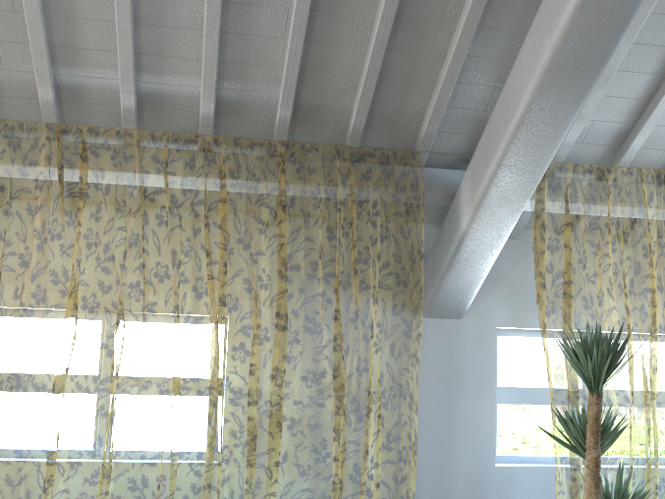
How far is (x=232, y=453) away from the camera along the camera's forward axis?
1010 centimetres

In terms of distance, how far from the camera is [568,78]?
401cm

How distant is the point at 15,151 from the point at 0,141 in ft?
0.68

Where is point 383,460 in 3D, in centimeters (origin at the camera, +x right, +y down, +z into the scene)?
(59, 241, 997)

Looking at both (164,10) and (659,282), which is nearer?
(164,10)

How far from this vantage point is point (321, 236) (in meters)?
10.2

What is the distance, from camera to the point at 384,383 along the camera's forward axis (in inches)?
411

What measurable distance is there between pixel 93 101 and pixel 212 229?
6022mm

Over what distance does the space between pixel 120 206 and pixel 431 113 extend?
22.3 feet

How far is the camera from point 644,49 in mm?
4661

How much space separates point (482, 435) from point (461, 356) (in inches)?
21.6

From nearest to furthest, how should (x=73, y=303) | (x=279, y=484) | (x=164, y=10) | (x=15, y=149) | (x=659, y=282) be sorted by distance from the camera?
(x=164, y=10) < (x=279, y=484) < (x=15, y=149) < (x=659, y=282) < (x=73, y=303)

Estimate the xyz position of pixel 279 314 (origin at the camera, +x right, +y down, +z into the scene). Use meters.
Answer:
(-0.91, 1.12, 15.02)

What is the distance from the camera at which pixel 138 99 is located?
15.9 ft

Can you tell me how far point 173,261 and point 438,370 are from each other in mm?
5026

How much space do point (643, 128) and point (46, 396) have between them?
766cm

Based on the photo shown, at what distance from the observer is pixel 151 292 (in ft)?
33.9

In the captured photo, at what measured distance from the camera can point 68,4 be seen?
428 centimetres

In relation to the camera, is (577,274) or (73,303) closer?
(577,274)

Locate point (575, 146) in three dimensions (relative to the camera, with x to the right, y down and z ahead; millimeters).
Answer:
(1493, -631, 5320)

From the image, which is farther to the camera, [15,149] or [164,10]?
[15,149]

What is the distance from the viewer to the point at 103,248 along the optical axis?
34.9ft

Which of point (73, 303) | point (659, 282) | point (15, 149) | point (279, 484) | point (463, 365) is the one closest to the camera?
point (463, 365)
